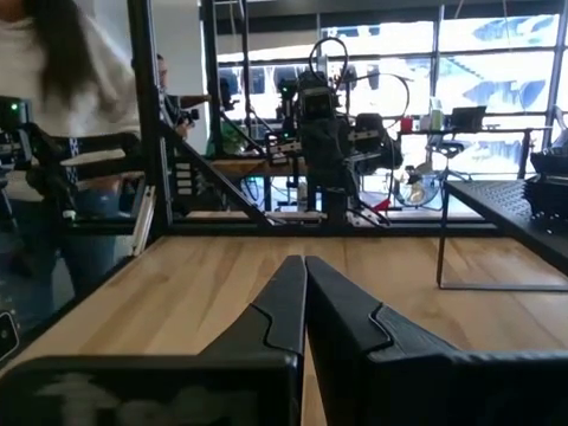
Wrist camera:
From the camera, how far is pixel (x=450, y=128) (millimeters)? 4267 mm.
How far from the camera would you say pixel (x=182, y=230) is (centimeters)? 80.8 cm.
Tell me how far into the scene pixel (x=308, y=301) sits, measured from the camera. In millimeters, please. 89 mm.
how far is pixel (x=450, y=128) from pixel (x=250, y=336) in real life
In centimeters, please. 468.4 cm.
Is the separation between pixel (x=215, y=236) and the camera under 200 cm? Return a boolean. True
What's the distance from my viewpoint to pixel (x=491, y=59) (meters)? 4.323 m.
